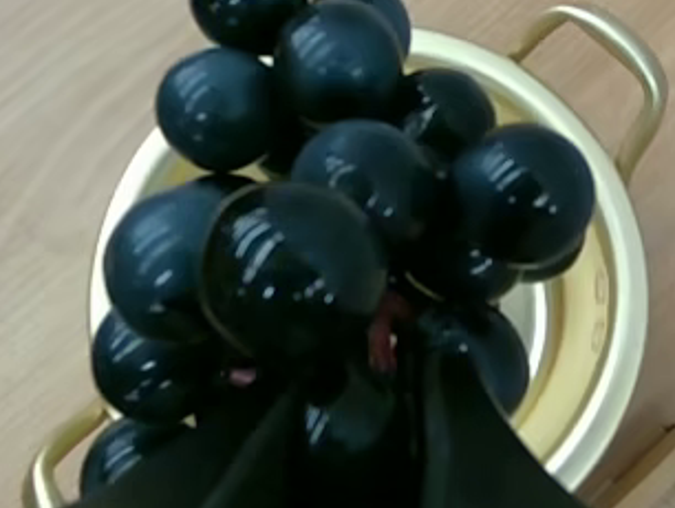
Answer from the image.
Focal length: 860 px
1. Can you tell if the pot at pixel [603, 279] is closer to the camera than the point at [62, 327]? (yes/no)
yes
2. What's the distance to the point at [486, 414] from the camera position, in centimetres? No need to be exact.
10 centimetres
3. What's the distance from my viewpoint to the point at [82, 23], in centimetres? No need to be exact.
36 centimetres
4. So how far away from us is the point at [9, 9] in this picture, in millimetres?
369 millimetres
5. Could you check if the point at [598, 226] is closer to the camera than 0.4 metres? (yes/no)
yes
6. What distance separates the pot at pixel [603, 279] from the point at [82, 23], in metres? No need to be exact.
0.24 metres
